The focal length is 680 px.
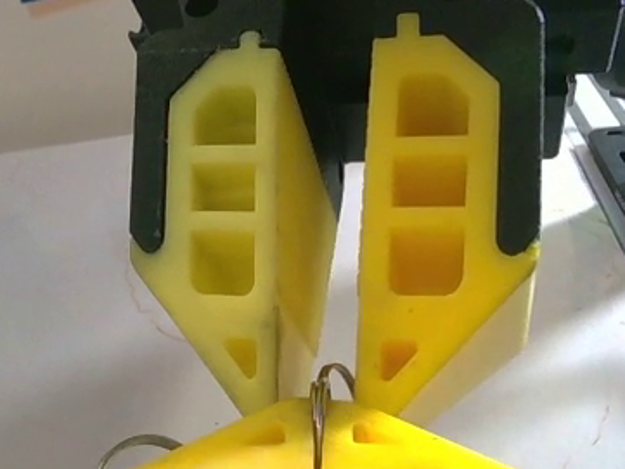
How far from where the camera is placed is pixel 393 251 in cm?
10.2

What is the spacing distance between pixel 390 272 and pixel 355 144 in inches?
2.56

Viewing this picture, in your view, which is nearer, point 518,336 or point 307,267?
point 518,336

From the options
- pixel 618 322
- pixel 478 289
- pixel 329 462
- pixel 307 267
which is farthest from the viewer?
pixel 618 322

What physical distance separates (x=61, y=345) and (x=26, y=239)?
0.150 meters

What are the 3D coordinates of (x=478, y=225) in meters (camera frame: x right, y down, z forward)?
(0.024, -0.001, 0.098)

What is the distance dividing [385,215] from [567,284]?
29.7 centimetres

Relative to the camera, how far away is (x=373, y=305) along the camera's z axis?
0.327ft

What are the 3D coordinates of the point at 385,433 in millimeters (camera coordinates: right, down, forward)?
(9, 24, 83)

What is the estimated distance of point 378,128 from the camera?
0.103 metres

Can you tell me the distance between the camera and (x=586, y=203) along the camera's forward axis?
424 mm

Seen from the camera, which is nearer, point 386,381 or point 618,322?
point 386,381

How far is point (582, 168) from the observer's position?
1.496 feet

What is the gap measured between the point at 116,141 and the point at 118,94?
0.102 meters

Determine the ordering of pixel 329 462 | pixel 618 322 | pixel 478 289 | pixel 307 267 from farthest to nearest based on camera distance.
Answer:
pixel 618 322 → pixel 307 267 → pixel 478 289 → pixel 329 462

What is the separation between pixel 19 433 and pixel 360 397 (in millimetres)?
314

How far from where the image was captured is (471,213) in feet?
0.322

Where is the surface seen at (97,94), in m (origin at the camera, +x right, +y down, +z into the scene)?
(-0.235, -0.153, 0.733)

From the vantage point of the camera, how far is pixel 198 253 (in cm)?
10.8

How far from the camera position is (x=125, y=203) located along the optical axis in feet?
1.785

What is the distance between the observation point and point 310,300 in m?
0.125

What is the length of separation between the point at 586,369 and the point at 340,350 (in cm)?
12.0

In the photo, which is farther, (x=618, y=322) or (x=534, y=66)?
(x=618, y=322)
